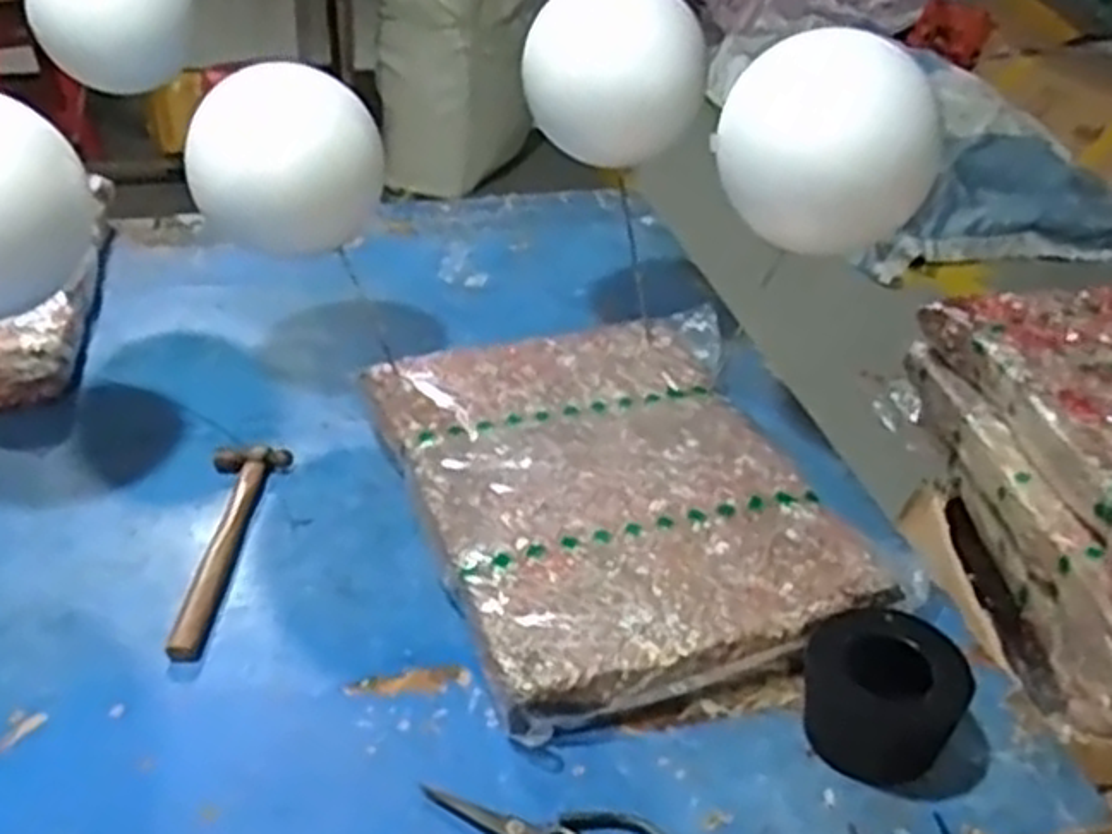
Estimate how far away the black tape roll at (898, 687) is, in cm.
82.7
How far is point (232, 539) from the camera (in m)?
0.965
